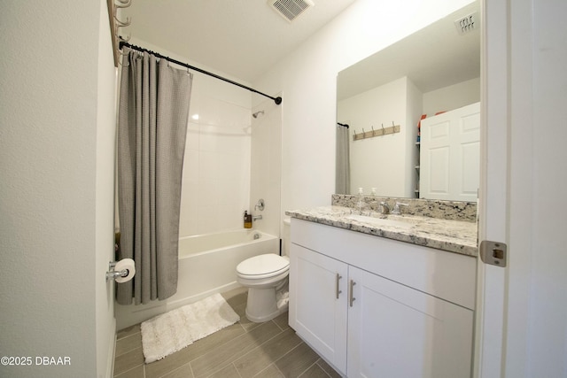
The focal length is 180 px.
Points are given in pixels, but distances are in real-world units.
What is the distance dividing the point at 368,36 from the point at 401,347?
1864 millimetres

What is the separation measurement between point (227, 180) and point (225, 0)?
5.54 ft

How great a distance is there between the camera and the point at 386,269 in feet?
2.42

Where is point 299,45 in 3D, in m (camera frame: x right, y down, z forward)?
(0.17, -1.47, 1.79)

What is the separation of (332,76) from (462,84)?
2.91 ft

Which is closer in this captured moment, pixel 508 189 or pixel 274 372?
pixel 508 189

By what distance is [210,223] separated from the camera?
2.21 meters

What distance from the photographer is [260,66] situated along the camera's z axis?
212 cm

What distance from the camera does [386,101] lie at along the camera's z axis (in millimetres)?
1292

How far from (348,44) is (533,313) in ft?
5.79

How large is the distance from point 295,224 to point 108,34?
1231mm

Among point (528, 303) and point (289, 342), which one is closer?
point (528, 303)

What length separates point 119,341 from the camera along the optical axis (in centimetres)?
118

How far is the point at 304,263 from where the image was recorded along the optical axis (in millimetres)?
1103

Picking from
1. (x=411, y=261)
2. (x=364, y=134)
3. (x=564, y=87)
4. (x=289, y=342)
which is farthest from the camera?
(x=364, y=134)

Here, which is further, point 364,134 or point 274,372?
point 364,134

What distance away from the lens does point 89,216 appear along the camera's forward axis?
0.47m

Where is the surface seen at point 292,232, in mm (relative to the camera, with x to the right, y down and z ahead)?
(63, 295, 1188)

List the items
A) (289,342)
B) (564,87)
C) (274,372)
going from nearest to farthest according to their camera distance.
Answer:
1. (564,87)
2. (274,372)
3. (289,342)

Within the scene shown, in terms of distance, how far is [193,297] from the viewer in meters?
1.58

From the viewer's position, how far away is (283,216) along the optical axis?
6.57ft

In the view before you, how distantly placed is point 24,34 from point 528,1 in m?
1.10

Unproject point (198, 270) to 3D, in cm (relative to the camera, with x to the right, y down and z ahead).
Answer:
(-78, 75, 161)
